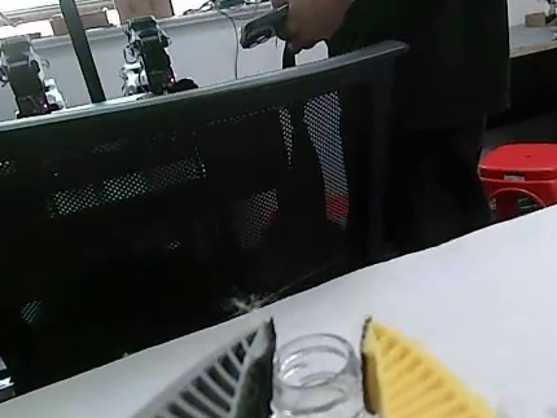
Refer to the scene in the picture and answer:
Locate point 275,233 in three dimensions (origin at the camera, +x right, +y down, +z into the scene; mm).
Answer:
(-4, 28, 666)

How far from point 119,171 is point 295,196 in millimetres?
188

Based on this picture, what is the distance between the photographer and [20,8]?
225.0cm

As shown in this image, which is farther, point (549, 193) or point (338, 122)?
point (549, 193)

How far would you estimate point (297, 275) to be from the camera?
69.5 centimetres

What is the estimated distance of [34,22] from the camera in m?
2.264

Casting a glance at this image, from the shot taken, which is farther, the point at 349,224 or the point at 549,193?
the point at 549,193

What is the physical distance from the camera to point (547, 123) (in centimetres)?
238.5

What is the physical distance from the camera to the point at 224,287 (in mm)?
673

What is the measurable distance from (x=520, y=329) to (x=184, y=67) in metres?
2.171

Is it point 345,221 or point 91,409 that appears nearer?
point 91,409

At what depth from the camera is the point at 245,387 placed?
0.105 meters

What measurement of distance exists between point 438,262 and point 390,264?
4.6cm

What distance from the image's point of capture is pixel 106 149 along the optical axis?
1.871 feet

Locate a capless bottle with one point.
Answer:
[316, 391]

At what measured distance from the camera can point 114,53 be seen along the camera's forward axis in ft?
7.408

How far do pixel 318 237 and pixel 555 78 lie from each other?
6.660 feet

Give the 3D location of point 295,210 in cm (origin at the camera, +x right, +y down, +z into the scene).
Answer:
(2.0, 0.2, 66.3)
